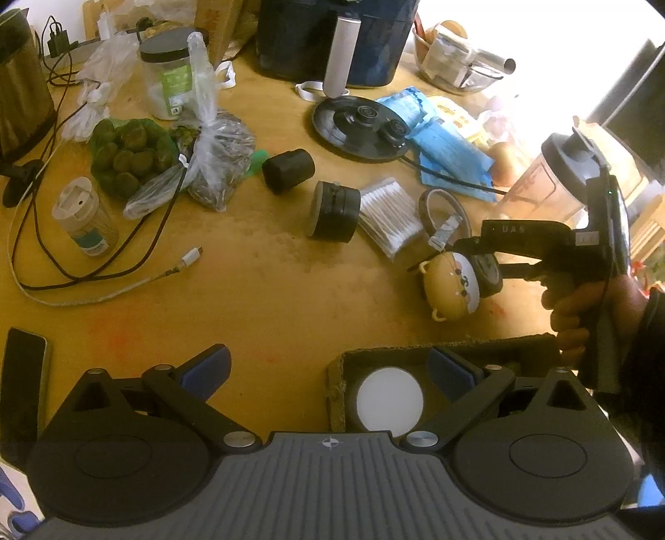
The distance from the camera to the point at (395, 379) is 21.4 centimetres.
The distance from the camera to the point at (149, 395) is 7.8 centimetres.
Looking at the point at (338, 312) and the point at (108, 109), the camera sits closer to the point at (338, 312).
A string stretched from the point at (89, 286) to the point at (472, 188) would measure 49.8 centimetres.
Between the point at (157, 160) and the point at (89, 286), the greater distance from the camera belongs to the point at (157, 160).
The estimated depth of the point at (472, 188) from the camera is 39.6 centimetres.
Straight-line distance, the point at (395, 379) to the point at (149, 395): 17.5 centimetres.
